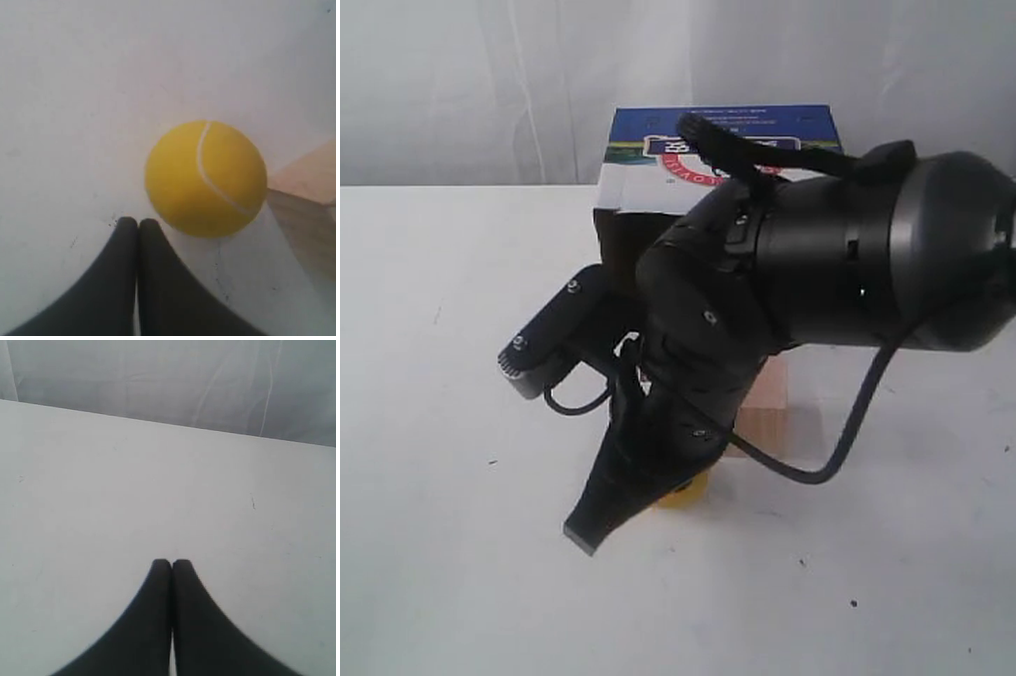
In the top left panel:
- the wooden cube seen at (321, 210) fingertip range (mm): 85
